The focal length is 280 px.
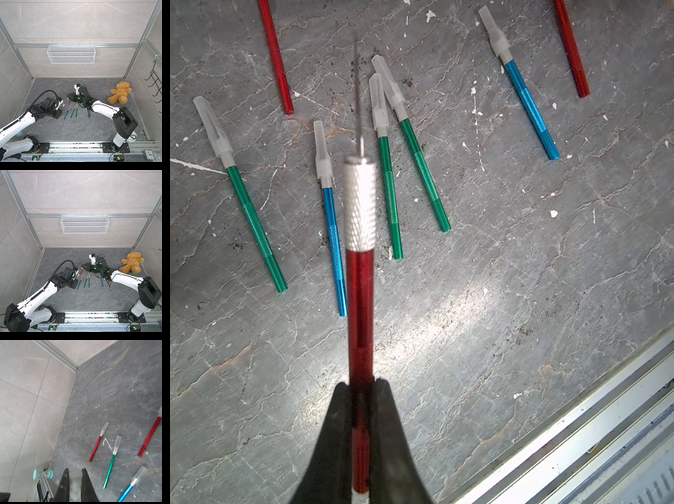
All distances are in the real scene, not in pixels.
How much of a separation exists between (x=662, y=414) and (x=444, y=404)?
229mm

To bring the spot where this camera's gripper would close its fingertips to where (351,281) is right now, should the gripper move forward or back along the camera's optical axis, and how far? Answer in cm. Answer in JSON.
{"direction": "back", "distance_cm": 2.2}

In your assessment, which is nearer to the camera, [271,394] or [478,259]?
[271,394]

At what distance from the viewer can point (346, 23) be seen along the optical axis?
0.22 m

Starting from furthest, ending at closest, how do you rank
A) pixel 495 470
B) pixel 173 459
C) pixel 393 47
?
1. pixel 495 470
2. pixel 393 47
3. pixel 173 459

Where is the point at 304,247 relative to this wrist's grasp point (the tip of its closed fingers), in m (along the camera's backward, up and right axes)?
(-0.112, 0.051, -0.071)

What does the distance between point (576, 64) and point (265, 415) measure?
1.312ft

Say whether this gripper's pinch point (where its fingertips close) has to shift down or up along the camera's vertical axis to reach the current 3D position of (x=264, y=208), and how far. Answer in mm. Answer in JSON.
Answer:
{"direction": "up", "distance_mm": 78}

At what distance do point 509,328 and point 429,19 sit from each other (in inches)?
10.46

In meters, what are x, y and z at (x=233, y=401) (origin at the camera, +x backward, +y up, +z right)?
(-0.186, -0.103, -0.138)

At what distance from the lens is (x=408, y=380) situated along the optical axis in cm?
23.9

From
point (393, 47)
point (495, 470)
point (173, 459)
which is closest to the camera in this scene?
point (173, 459)

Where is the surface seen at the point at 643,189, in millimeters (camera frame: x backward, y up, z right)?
(-339, 60, 217)

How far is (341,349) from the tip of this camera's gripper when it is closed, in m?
0.13

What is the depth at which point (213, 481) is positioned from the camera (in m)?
0.18

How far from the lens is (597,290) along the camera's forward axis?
314mm

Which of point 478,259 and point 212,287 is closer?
point 212,287

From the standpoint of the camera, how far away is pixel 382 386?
0.09m

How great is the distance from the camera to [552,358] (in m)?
0.29

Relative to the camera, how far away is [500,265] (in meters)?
0.27

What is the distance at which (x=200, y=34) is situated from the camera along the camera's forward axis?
0.581 feet

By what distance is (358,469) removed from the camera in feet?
0.27

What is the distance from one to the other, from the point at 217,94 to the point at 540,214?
292mm

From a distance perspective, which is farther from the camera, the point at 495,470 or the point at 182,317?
the point at 495,470

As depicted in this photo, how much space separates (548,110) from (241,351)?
33.5 cm

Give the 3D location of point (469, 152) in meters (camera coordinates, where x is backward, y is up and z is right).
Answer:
(-0.264, 0.083, 0.039)

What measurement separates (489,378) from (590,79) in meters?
0.29
